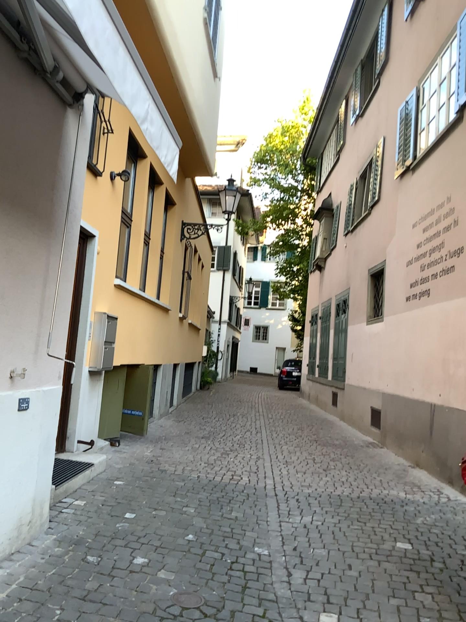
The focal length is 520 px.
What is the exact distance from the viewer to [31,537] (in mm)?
3285

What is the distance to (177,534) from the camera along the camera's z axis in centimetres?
375

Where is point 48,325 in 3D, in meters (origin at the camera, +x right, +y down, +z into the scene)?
(-1.20, 0.14, 3.38)

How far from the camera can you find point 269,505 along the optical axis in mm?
4613

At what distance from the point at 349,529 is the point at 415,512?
2.67 feet

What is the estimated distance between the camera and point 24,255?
3.06 meters

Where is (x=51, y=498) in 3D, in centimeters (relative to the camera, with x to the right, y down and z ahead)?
(-139, 149, 396)

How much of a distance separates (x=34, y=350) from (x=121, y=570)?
4.70 ft

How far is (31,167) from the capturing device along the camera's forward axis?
3053mm

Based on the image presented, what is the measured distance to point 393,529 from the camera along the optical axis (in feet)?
14.0

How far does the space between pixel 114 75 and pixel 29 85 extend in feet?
3.52

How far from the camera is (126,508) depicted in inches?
162

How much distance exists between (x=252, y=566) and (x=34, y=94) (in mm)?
3237

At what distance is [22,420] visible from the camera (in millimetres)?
3127

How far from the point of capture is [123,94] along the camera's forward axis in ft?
7.53

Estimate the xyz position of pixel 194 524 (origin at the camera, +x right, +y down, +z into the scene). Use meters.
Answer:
(-0.29, 1.70, 3.98)
